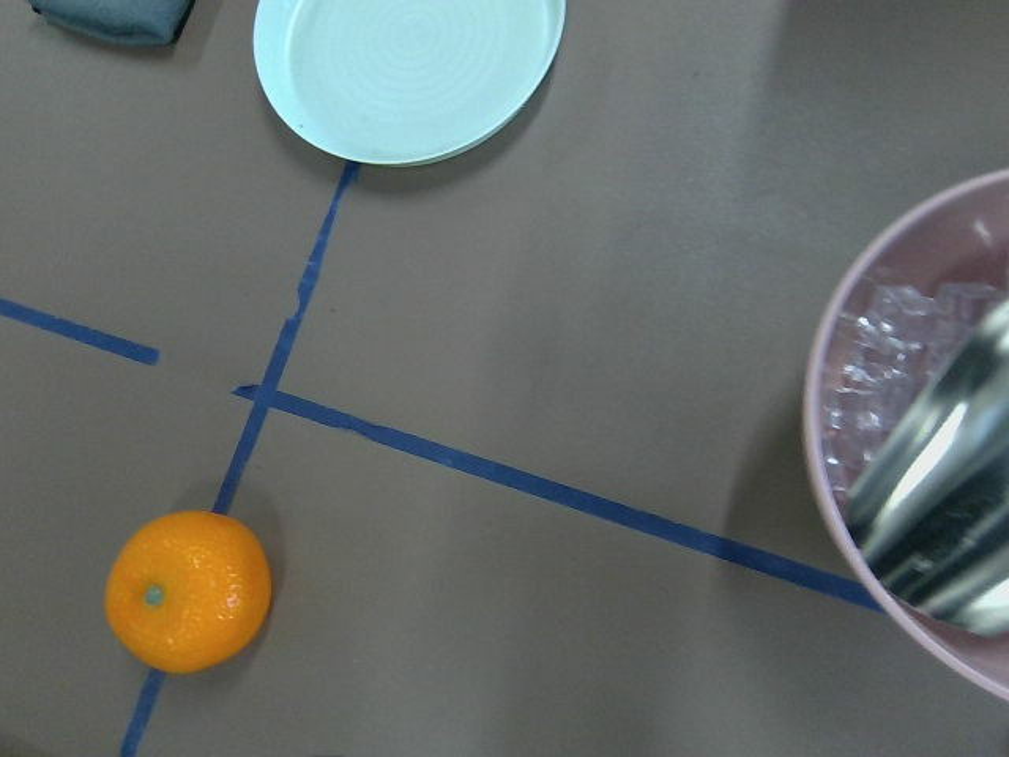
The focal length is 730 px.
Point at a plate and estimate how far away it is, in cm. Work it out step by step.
Location: (387, 82)
Edge pixels: (262, 82), (539, 82)
Apparent size = 539 - 262 = 277 px
Actual size ≈ 16.4 cm
Depth = focal length · actual size / apparent size = 730 · 16.4 / 277 = 43.2 cm
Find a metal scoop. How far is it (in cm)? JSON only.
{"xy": [930, 503], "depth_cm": 28.2}
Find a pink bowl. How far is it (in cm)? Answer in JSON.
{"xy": [954, 237], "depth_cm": 29.8}
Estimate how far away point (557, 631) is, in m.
0.361
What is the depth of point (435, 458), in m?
0.386
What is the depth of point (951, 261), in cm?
30.8
